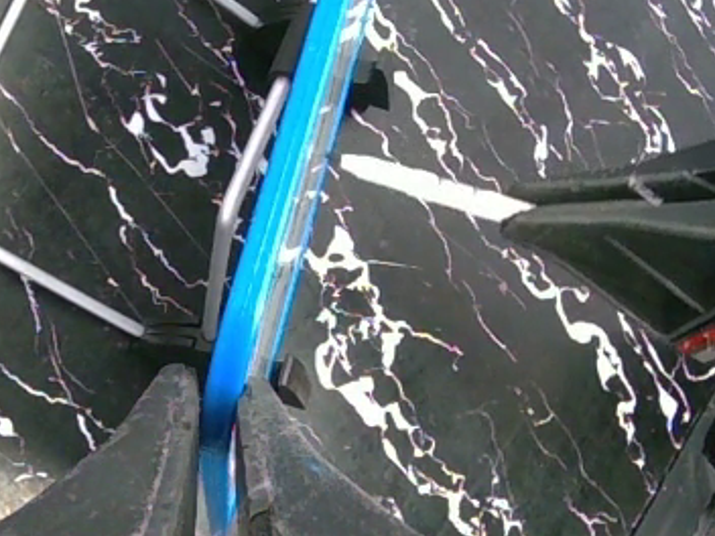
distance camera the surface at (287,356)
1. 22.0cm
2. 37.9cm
2
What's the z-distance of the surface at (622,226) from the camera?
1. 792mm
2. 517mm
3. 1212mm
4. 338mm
4
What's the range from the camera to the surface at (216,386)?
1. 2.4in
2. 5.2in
2
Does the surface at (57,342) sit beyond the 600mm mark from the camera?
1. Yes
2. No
2
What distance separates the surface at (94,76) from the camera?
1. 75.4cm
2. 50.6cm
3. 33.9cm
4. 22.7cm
3
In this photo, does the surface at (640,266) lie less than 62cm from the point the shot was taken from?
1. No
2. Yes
2
